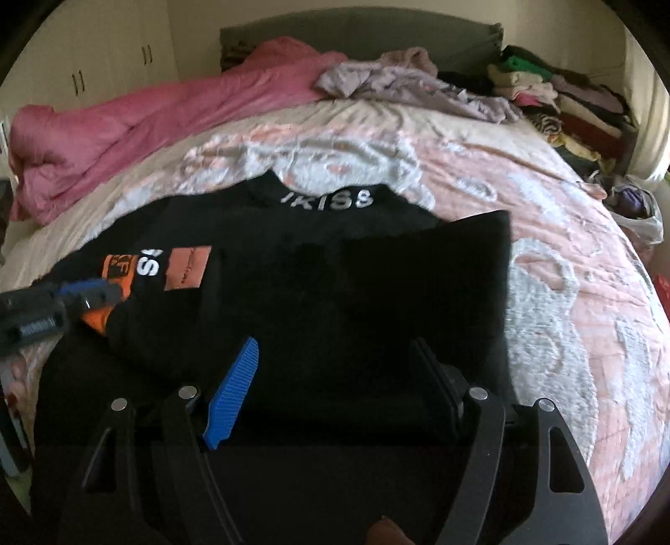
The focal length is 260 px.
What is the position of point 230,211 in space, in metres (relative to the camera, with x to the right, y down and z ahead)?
(-0.105, -0.065, 0.243)

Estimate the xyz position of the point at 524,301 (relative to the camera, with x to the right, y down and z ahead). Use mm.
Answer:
(161, 22, 172)

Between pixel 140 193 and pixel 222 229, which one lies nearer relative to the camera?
pixel 222 229

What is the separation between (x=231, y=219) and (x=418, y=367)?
0.213 meters

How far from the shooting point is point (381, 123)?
1.617 ft

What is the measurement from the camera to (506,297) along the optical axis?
143mm

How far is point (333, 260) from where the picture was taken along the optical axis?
192 millimetres

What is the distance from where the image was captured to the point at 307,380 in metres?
0.133

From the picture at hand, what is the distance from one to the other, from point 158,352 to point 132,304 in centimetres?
6.0

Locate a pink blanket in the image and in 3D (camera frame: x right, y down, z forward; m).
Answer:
(146, 121), at (-0.602, -0.495, 0.554)

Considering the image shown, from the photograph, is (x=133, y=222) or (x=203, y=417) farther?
(x=133, y=222)

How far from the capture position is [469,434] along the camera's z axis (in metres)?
0.056

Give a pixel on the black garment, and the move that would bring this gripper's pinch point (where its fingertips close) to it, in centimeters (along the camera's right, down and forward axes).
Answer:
[318, 268], offset (-1.2, -4.1, 5.8)

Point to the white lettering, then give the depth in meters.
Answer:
(341,201), 0.240 meters

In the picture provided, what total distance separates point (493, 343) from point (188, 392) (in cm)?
15.4

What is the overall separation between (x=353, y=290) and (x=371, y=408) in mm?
80

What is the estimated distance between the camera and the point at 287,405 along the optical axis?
0.122 meters

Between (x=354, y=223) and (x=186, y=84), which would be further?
(x=186, y=84)

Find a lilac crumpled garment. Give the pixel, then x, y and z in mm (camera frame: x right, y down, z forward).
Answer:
[398,79], at (230, -690, 695)

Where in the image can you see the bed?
(565, 260)

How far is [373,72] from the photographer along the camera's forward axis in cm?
70.2

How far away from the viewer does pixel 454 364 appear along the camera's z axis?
129mm
